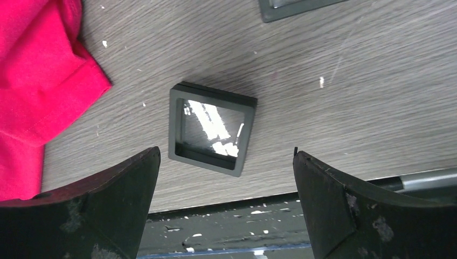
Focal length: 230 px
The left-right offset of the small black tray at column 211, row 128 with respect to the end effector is fourteen millimetres to the left.
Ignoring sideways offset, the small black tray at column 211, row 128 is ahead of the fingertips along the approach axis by fifty-six millimetres.
